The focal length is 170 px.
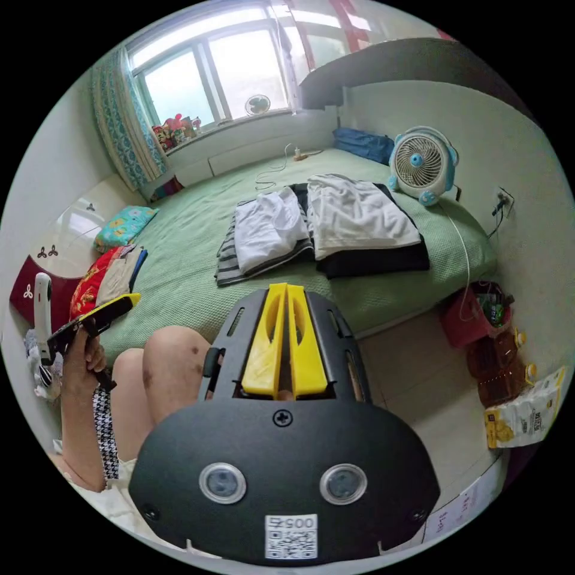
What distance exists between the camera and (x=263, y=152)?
1.182m

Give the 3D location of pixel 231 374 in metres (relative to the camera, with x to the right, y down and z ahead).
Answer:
(-0.024, 0.035, 0.062)

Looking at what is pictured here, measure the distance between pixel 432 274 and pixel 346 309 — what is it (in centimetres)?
23.8

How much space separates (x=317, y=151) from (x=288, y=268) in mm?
1311

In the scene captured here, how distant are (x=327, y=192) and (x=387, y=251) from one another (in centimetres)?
20.2

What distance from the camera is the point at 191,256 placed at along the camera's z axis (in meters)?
0.498

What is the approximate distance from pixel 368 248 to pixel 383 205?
0.167 meters

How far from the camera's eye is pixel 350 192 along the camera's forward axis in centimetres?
36.3

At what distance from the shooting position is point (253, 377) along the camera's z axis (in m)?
0.062

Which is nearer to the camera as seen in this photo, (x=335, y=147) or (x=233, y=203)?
(x=233, y=203)

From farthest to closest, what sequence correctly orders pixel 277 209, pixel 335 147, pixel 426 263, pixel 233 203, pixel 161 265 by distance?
pixel 335 147, pixel 233 203, pixel 161 265, pixel 277 209, pixel 426 263

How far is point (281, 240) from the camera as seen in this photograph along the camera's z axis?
344 millimetres

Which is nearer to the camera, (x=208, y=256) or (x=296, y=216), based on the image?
(x=296, y=216)

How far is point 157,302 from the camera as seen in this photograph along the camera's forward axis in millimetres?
417

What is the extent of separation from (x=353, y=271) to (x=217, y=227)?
504mm

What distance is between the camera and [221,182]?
3.343 ft

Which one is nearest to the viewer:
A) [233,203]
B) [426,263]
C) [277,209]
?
[426,263]

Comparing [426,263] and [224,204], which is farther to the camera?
[224,204]

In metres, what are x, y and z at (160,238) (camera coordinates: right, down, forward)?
(-0.639, -0.256, 0.665)

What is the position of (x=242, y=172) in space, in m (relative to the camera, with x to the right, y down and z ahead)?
(-0.352, -0.888, 1.060)

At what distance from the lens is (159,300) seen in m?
0.420

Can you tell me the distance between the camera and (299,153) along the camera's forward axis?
95.8 cm

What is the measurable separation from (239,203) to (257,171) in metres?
0.670
